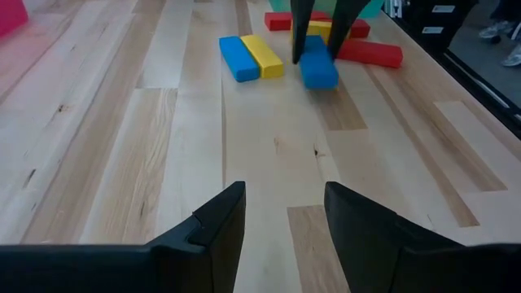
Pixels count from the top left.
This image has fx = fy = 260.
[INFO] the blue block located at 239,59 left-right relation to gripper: left
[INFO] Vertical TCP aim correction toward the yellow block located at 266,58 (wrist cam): up
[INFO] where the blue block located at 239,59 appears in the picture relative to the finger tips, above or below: above
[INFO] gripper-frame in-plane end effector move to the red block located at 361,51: right 107 millimetres, up 58 millimetres
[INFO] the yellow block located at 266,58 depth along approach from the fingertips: 209 millimetres
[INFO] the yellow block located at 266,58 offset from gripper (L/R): left 7 millimetres
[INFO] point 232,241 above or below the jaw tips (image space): below
